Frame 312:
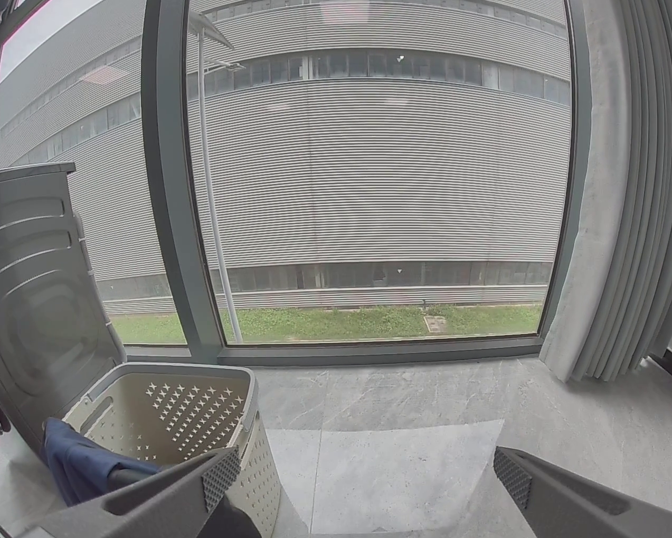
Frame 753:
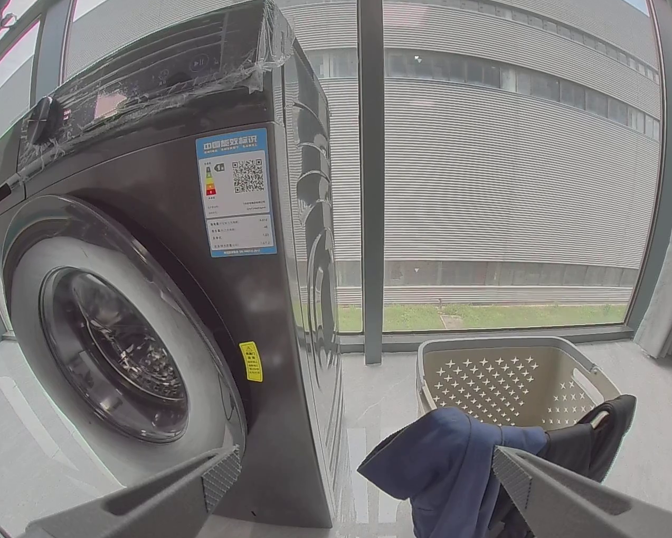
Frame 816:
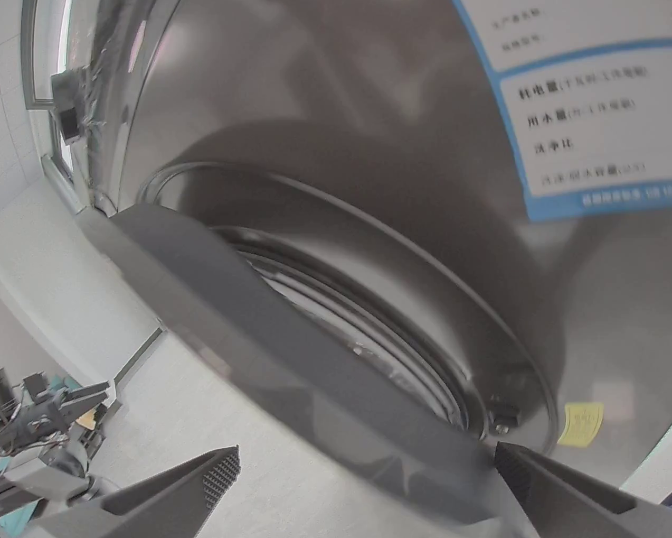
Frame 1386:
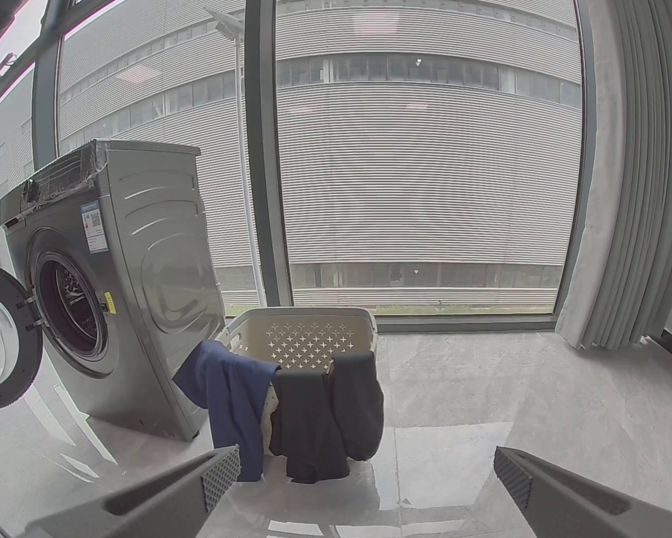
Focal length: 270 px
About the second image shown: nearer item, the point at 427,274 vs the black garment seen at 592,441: the black garment seen at 592,441
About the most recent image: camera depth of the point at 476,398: 79.0 centimeters
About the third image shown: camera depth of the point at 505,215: 6.3 centimeters
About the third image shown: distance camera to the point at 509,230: 6.5 centimeters
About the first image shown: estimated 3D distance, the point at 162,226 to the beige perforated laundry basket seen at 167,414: 57.8 centimeters
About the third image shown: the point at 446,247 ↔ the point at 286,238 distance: 7.5 centimeters
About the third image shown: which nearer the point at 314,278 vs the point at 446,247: the point at 446,247
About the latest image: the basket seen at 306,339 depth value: 77.7 centimeters
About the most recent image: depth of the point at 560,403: 69.5 centimeters
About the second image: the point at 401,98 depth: 87.9 centimeters
